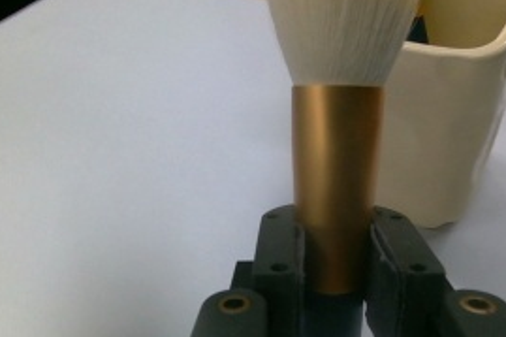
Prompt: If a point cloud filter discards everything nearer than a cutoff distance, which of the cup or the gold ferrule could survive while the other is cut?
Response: The cup

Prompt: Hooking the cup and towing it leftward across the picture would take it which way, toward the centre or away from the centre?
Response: Toward the centre

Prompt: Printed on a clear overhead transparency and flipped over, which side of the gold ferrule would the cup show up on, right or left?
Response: Left

